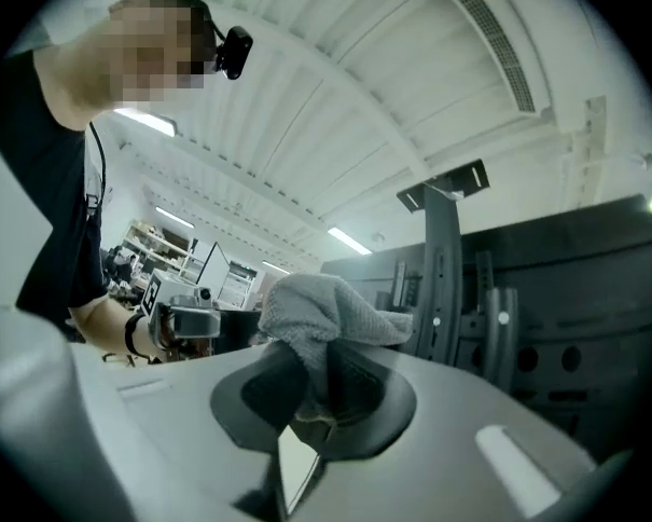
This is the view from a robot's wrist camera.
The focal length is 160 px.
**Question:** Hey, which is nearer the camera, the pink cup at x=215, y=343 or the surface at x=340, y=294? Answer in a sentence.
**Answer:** I can't tell, because I don't see any pink cup.

**Question:** how far is the surface at x=188, y=333 from the surface at x=202, y=133 in real life
Round it. Answer in a sentence.
**Answer:** The surface at x=202, y=133 and the surface at x=188, y=333 are 255cm apart.

